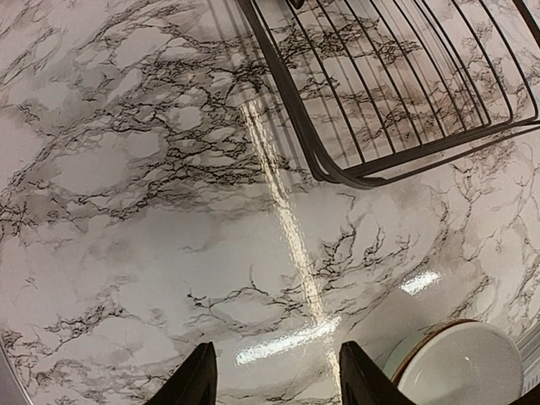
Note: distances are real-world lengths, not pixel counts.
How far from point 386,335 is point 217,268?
16.5 centimetres

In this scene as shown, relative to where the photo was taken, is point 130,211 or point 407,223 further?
point 407,223

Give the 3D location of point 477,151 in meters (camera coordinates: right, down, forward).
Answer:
(0.219, -0.062, 0.252)

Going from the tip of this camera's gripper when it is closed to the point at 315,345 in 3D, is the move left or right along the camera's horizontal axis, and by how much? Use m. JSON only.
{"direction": "right", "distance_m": 0.034}

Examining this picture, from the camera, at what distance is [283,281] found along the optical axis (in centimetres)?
22.5

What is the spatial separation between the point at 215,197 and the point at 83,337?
0.183 m

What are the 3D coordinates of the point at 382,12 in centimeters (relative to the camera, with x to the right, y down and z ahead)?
(11.9, -21.7, 24.8)

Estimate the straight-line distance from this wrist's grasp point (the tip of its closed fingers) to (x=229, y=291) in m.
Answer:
0.134

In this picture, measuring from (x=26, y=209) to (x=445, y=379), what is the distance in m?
0.412

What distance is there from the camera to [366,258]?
0.233 metres

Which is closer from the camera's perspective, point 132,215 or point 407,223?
point 132,215

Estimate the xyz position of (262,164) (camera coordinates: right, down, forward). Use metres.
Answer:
(-0.010, -0.035, 0.227)

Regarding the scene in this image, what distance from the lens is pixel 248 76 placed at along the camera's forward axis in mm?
230

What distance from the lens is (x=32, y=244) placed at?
20.3 centimetres

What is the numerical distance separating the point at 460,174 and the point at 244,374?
281 millimetres

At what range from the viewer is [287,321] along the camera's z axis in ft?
0.735

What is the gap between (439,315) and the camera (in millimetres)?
238

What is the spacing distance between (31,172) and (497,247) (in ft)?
1.615

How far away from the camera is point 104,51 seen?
0.217 metres

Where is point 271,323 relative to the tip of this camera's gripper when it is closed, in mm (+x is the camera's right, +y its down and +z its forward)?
(-4, 42, 130)

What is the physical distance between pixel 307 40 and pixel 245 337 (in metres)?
0.273

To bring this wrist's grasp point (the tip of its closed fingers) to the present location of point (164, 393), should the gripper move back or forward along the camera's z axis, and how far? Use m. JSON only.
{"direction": "back", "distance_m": 0.033}

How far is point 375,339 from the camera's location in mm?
231

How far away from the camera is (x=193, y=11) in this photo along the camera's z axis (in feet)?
0.745
